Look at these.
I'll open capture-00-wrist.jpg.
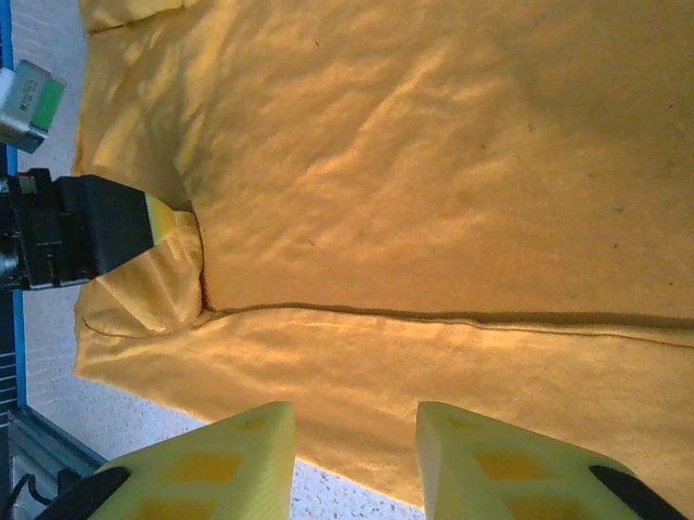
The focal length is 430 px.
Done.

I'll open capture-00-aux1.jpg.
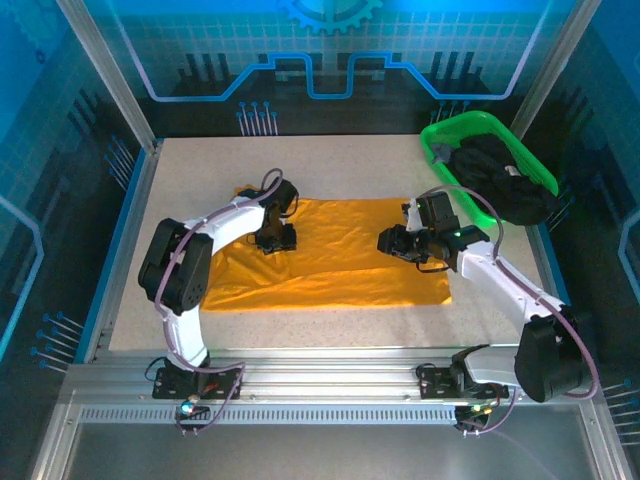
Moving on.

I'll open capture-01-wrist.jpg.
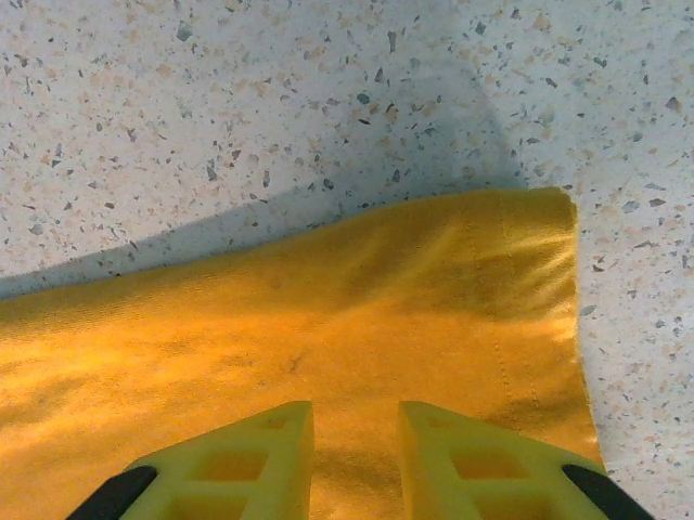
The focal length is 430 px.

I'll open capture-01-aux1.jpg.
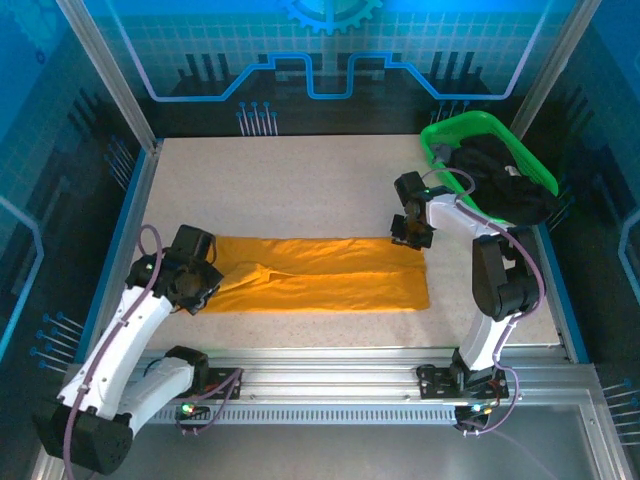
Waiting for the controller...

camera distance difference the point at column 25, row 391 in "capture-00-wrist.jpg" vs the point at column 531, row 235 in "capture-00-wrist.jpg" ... 437 millimeters
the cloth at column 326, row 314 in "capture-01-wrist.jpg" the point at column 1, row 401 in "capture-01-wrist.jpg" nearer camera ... the cloth at column 326, row 314 in "capture-01-wrist.jpg"
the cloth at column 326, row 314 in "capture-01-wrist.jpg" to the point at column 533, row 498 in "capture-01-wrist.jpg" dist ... 76 millimeters
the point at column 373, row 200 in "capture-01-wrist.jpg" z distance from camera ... 119 millimeters
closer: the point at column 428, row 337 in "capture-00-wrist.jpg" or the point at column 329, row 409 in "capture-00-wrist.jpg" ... the point at column 428, row 337 in "capture-00-wrist.jpg"
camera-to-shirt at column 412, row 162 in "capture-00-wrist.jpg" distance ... 223 millimeters
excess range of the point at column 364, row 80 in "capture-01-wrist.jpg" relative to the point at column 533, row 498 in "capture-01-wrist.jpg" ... 53 millimeters
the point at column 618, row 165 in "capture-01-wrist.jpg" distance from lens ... 110 millimeters
